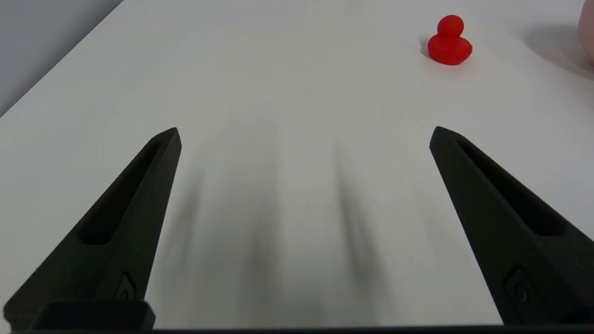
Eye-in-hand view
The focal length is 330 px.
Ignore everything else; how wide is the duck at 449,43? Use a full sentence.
The physical width of the duck at 449,43 comes out to 4.3 cm.
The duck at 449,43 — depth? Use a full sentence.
From the viewpoint of this photo, the duck at 449,43 is 35.8 cm away.
